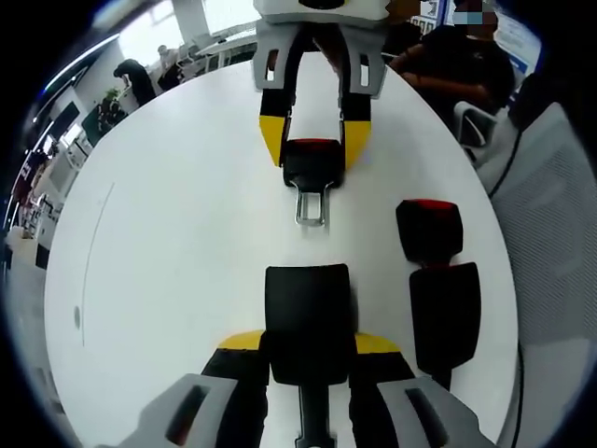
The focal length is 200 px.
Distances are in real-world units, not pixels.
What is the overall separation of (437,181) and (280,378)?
8.71 inches

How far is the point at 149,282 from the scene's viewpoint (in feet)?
0.472

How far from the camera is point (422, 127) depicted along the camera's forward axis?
20.4 cm

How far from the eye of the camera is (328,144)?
15.6 cm

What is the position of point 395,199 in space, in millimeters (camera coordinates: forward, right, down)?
(162, 79, -34)

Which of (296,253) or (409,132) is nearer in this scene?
(296,253)

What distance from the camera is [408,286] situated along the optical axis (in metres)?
0.133

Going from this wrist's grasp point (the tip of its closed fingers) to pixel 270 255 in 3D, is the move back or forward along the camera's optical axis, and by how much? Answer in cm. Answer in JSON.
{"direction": "forward", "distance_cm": 3.3}

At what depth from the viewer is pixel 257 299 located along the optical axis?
13.6 cm

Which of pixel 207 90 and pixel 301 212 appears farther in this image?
pixel 207 90

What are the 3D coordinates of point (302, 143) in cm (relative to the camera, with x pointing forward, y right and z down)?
(15.8, -0.4, -8.2)

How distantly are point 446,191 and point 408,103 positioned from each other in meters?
0.181

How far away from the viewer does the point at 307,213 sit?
16.1 centimetres

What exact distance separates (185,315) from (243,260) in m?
0.072

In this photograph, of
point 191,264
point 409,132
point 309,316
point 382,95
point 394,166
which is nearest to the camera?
point 309,316

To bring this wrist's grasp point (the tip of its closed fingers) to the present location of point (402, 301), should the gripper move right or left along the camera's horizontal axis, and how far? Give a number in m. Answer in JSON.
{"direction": "right", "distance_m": 0.067}

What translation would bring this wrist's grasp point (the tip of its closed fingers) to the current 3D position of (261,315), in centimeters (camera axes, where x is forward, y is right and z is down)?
(1.6, -3.6, -0.3)

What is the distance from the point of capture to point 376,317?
126 millimetres

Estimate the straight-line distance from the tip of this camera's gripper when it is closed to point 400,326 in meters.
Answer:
0.065

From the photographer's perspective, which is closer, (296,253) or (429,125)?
(296,253)

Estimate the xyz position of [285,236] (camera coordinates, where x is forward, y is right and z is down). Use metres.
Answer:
(0.154, -0.016, -0.001)

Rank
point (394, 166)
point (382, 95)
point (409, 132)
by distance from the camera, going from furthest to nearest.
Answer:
1. point (382, 95)
2. point (409, 132)
3. point (394, 166)

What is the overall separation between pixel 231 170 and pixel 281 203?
0.072 m

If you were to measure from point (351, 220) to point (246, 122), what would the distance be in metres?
0.189

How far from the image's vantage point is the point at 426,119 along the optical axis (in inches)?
8.33

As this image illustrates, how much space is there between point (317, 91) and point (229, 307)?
1.003ft

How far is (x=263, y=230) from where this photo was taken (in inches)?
6.19
